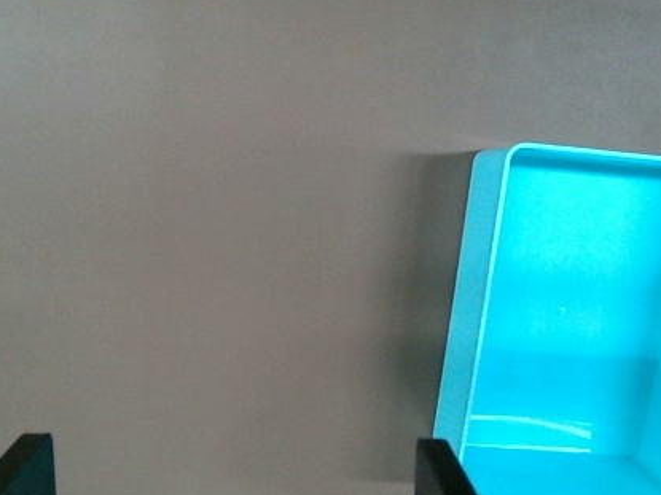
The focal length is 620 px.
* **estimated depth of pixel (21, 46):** 51.4 centimeters
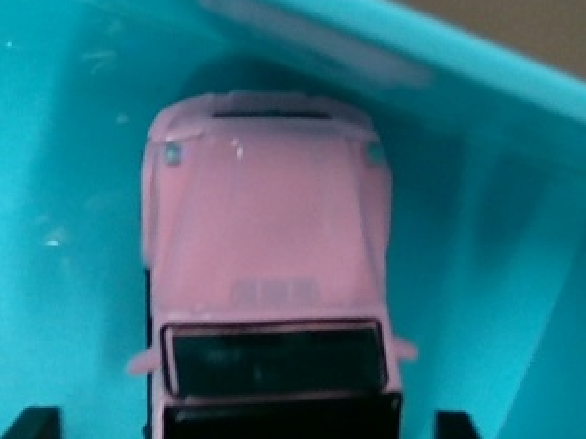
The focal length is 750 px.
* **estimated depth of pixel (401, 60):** 9.0 centimeters
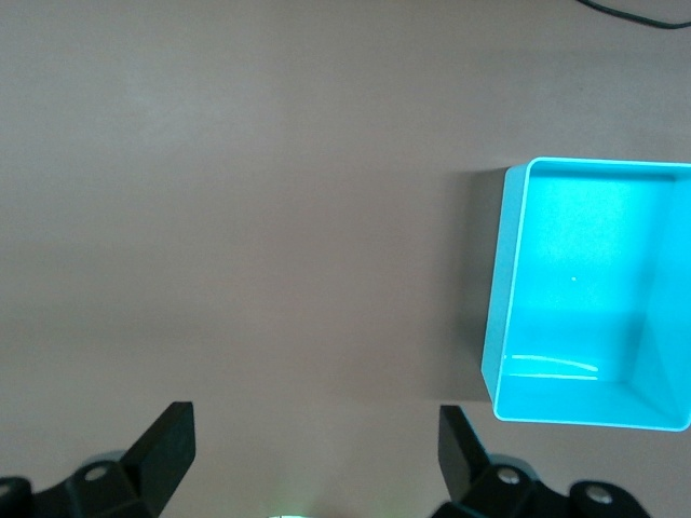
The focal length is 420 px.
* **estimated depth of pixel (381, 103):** 52.9 centimeters
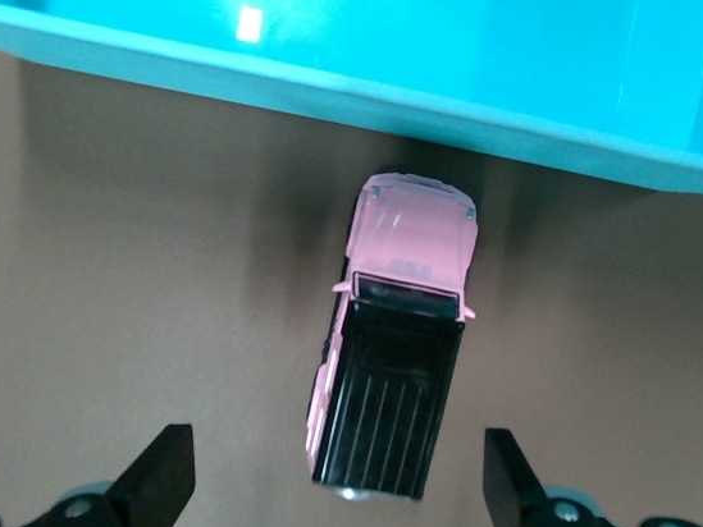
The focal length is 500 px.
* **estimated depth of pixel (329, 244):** 22.2 centimeters
